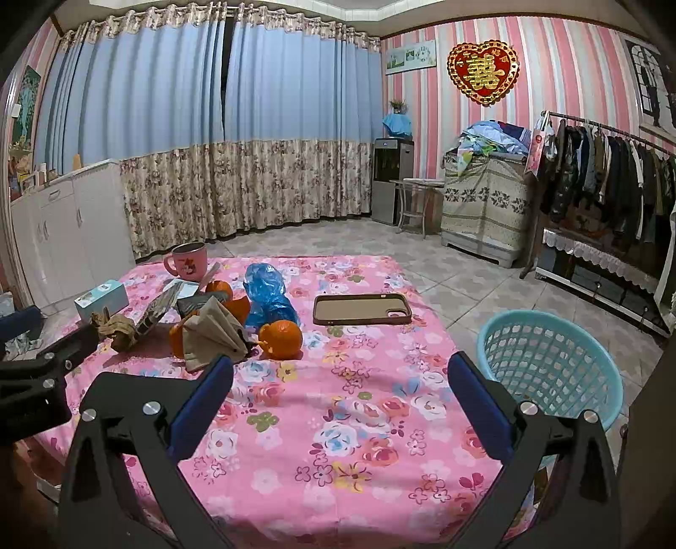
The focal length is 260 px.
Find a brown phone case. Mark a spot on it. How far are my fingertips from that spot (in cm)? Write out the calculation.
Where the fingertips would meet: at (341, 349), depth ≈ 12.9 cm
Brown phone case: at (362, 309), depth ≈ 40.7 cm
Forward = object depth − fingertip depth = 40.7 − 12.9 = 27.8 cm
Right of the fingertips ≈ 3.6 cm
Down from the fingertips ≈ 1.4 cm
Straight-line distance = √(forward² + right² + down²) = √(27.8² + 3.6² + 1.4²) = 28.1 cm
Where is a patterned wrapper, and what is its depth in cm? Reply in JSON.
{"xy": [159, 311], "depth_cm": 28.5}
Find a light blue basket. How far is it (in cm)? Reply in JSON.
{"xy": [549, 363], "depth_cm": 32.2}
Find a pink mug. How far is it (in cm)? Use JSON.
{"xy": [188, 262], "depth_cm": 46.1}
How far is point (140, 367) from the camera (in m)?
0.251
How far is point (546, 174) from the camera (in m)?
1.467
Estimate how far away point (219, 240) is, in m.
2.393
